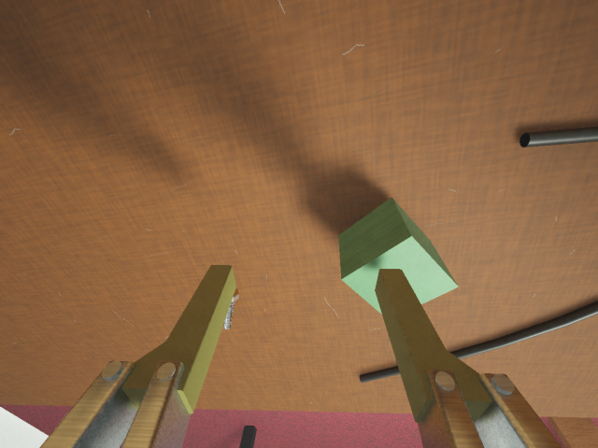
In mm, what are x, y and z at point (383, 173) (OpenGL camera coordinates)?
(46, 28, -136)

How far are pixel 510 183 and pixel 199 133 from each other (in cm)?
16.9

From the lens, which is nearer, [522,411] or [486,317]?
[522,411]

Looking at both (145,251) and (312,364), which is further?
(312,364)

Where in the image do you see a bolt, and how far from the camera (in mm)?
[230, 312], 199 mm

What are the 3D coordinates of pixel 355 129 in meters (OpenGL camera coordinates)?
(0.029, 0.048, -0.125)

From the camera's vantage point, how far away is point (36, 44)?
119mm

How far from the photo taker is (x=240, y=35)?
0.110m

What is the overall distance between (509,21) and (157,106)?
162mm

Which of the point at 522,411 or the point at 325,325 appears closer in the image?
the point at 522,411

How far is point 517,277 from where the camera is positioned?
16.3cm

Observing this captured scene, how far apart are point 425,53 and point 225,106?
0.311 ft

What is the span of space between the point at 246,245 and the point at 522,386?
0.280m

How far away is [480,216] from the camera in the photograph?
0.143 m

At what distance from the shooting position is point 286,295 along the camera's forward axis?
193mm

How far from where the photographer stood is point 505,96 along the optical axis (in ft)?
0.367

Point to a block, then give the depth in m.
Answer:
(391,250), 0.113 m

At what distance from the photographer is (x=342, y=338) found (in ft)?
0.703

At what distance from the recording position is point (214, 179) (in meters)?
0.148
